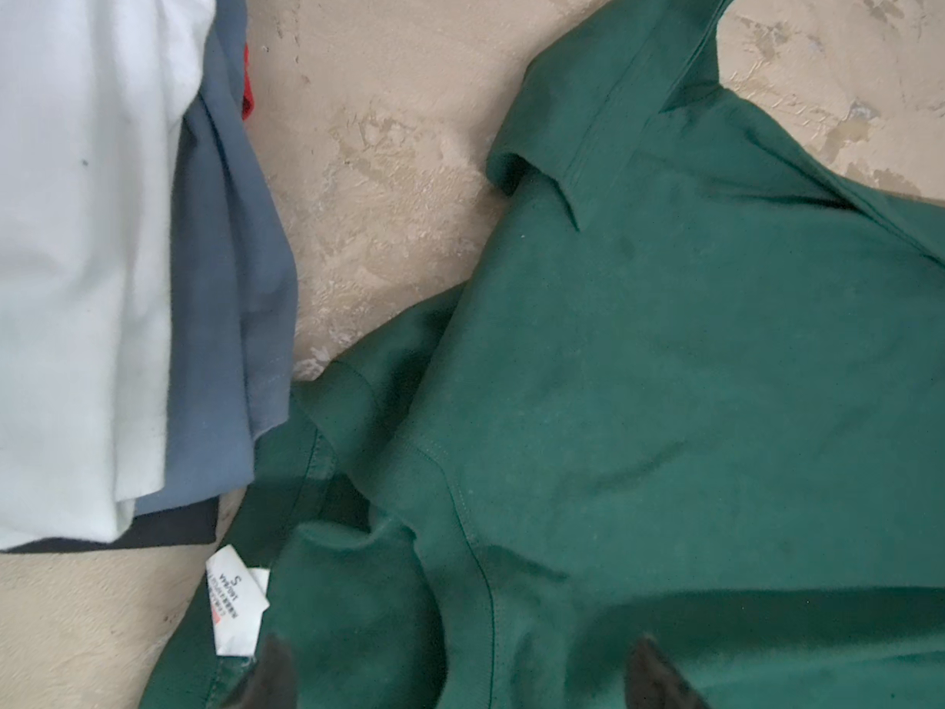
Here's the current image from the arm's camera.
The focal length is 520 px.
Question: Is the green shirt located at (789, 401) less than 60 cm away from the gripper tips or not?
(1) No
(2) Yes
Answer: (2)

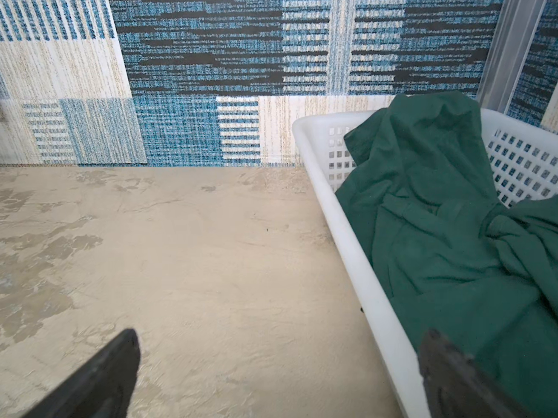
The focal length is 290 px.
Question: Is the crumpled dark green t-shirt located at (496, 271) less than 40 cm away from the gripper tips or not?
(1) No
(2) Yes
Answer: (2)

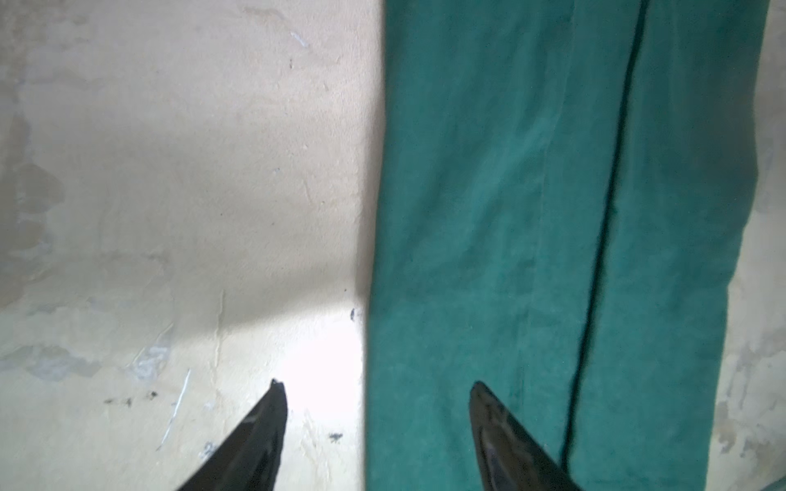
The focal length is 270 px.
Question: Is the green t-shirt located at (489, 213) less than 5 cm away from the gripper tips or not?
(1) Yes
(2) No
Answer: (2)

